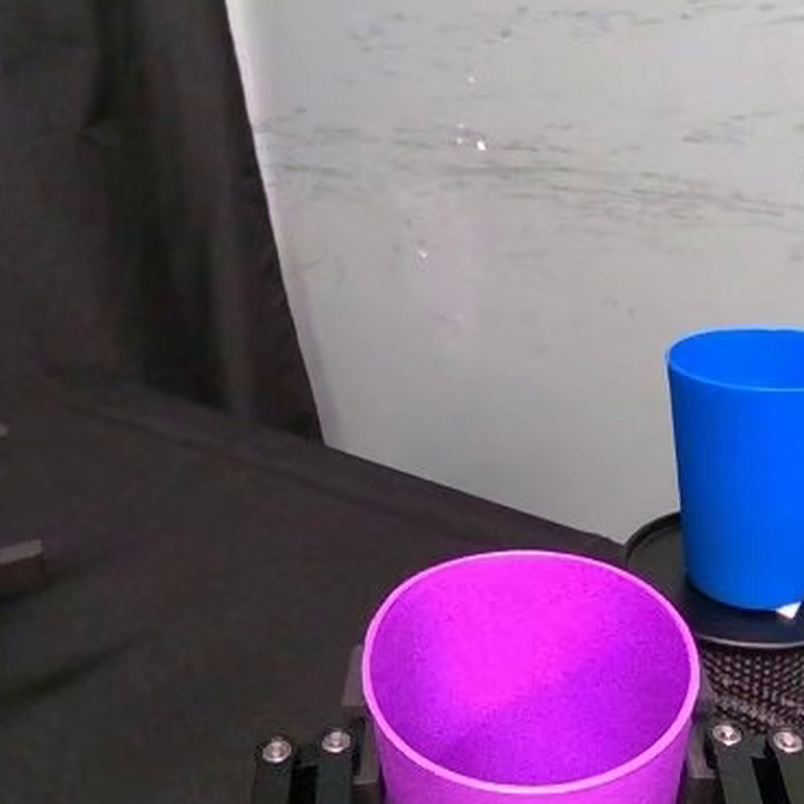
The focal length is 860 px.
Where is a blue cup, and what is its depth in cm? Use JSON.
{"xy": [763, 398], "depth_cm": 24.6}
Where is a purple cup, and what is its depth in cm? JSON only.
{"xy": [533, 676], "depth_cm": 16.2}
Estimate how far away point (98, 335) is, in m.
0.846
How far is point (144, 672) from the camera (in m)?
0.414
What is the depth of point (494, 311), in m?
0.857
